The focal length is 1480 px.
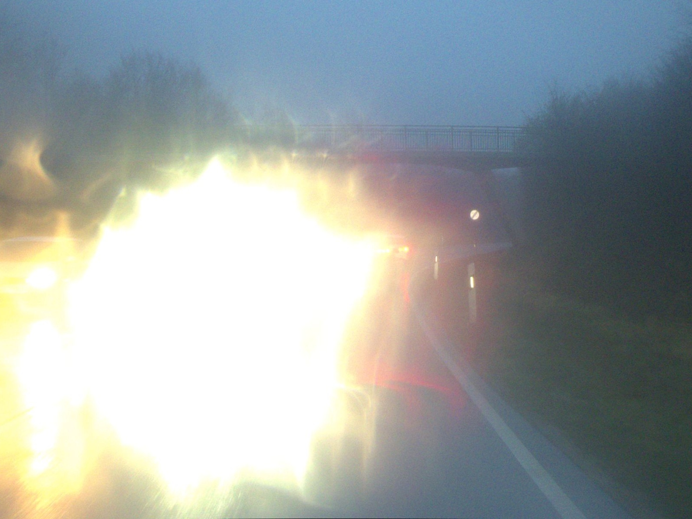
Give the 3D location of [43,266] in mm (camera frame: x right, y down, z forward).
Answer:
(-5596, 135, 27341)

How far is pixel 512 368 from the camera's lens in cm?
1766

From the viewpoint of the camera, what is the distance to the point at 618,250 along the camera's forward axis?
130ft

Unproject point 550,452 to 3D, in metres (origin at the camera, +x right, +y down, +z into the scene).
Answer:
(1.45, 1.35, 10.50)

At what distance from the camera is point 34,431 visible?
11.5 meters

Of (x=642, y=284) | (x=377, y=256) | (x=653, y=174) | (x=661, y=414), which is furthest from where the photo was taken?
(x=377, y=256)

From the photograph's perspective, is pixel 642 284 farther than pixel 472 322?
Yes

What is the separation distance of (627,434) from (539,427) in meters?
0.87

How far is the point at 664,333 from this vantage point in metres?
23.8

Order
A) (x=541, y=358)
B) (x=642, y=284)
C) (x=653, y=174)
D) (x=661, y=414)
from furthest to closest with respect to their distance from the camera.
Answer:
(x=642, y=284) > (x=653, y=174) > (x=541, y=358) > (x=661, y=414)

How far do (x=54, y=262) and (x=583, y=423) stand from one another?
666 inches

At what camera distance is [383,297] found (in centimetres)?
3743

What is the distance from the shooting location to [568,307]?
3184cm

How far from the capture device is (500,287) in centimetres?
2606

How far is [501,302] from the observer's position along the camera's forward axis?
25.9 metres

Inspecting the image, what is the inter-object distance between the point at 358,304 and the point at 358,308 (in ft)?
0.58

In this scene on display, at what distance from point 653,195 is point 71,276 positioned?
503 inches

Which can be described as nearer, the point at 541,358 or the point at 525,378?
the point at 525,378

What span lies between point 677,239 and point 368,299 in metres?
9.89

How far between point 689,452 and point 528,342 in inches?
382

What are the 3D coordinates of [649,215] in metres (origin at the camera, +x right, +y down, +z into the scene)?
(6.70, -0.97, 32.74)

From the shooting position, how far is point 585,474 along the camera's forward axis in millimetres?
10161
